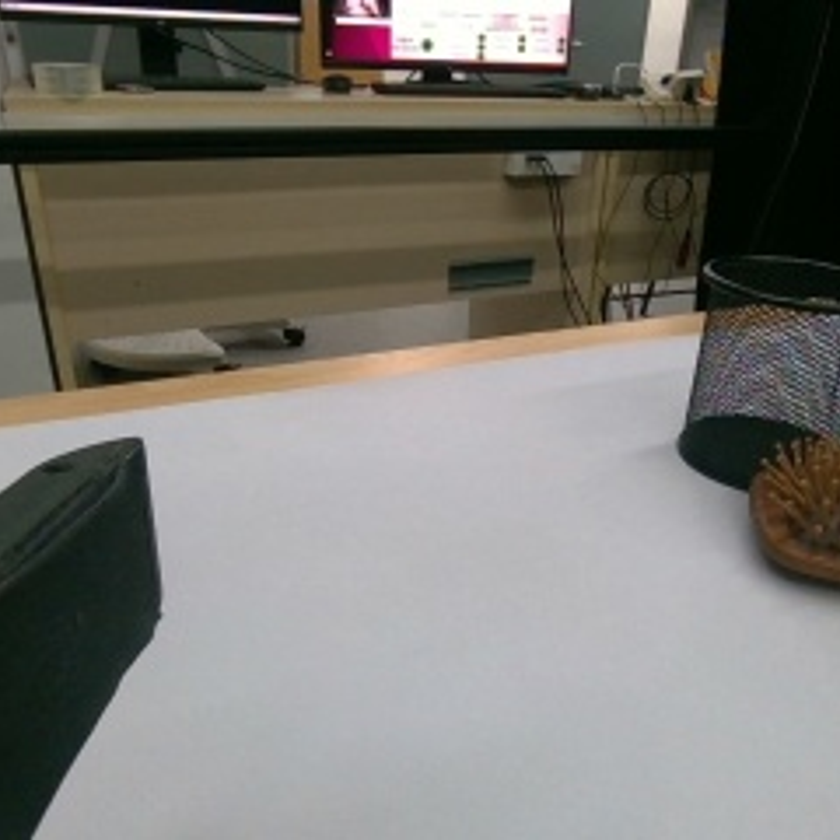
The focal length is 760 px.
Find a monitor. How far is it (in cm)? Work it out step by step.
Pixel: (439, 40)
Endpoints: (320, 42), (568, 42)
Size in the image = 568 − 320 = 248 px
True size ≈ 60.5 cm
Distance from the camera = focal length × true size ÷ size in the image = 760 × 60.5 ÷ 248 = 185.4 cm
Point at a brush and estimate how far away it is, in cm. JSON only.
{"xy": [820, 481], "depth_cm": 31.2}
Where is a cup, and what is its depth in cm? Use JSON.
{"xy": [796, 309], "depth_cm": 33.1}
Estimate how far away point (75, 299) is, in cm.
138.3
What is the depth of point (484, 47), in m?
1.791
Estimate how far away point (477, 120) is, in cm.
149.9
